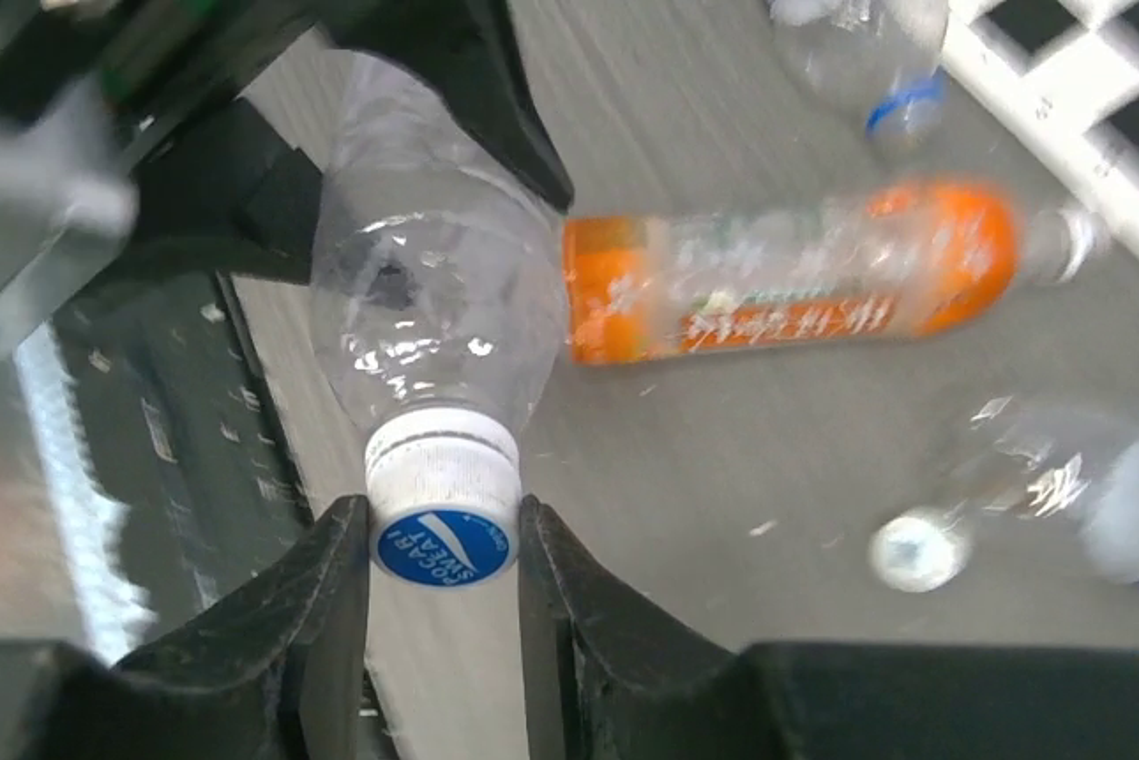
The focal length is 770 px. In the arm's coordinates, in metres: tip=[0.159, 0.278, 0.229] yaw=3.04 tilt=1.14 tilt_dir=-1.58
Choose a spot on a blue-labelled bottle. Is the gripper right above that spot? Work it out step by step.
Blue-labelled bottle: pixel (1071, 472)
Going straight down, the gripper lands at: (443, 512)
Error right in the image ~ 0.188 m
Error up in the image ~ 0.028 m
Image right, in the arm's axes = (cos(yaw), sin(yaw)) = (cos(3.04), sin(3.04)) = (-0.995, 0.101)
Image up, in the arm's axes = (-sin(yaw), cos(yaw)) = (-0.101, -0.995)
Move = error right * image right + error up * image up = 0.188 * (-0.995, 0.101) + 0.028 * (-0.101, -0.995) = (-0.190, -0.009) m
Goal = tip + move = (0.159, 0.278) + (-0.190, -0.009) = (-0.031, 0.269) m
Length of the move = sqrt((-0.190)**2 + (-0.009)**2) = 0.190 m
Lined up (within 0.02 m)? 0.190 >= 0.02, so no
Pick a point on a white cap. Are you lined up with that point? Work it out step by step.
White cap: pixel (442, 451)
Going straight down, the gripper lands at: (443, 512)
Error right in the image ~ 0.002 m
Error up in the image ~ 0.009 m
Image right, in the arm's axes = (cos(yaw), sin(yaw)) = (cos(3.04), sin(3.04)) = (-0.995, 0.101)
Image up, in the arm's axes = (-sin(yaw), cos(yaw)) = (-0.101, -0.995)
Move = error right * image right + error up * image up = 0.002 * (-0.995, 0.101) + 0.009 * (-0.101, -0.995) = (-0.003, -0.009) m
Goal = tip + move = (0.159, 0.278) + (-0.003, -0.009) = (0.156, 0.269) m
Length of the move = sqrt((-0.003)**2 + (-0.009)**2) = 0.009 m
Lined up (within 0.02 m)? 0.009 < 0.02, so yes
